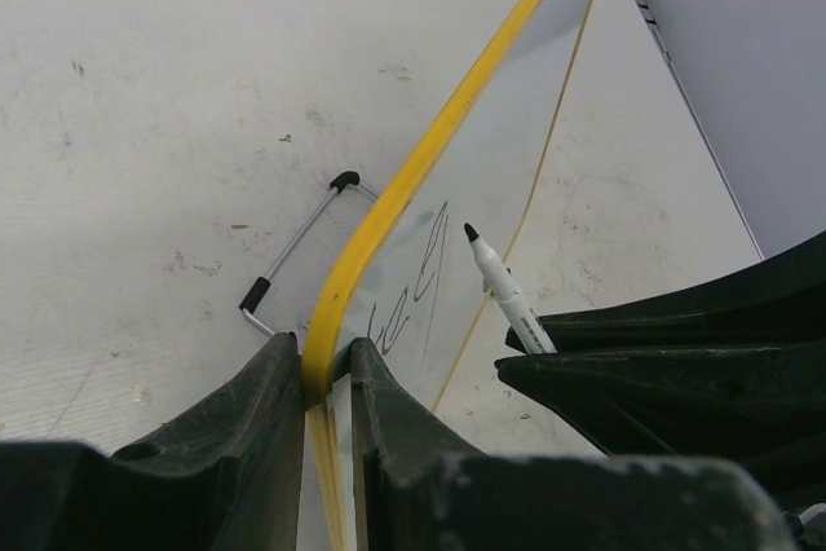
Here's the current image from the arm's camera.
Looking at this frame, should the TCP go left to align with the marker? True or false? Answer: False
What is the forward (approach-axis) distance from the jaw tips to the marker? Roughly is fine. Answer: 0.05 m
